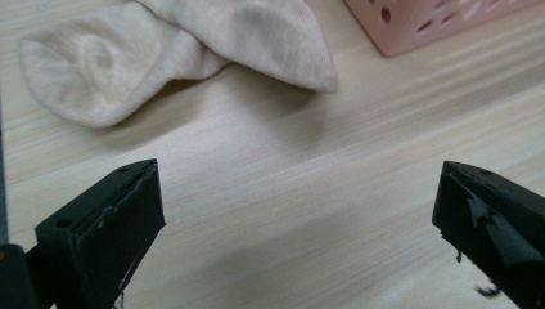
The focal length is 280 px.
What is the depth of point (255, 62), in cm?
16.1
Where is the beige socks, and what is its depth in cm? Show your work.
Position in the image: (193, 44)
Edges: (24, 78), (322, 32)
Span in the image = √((322 − 24)² + (78 − 32)²) = 302 px
Physical span ≈ 17.5 cm
Distance from the camera = focal length × physical span / span in the image = 280 × 17.5 / 302 = 16.2 cm
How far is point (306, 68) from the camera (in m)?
0.162
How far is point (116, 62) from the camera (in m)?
0.163
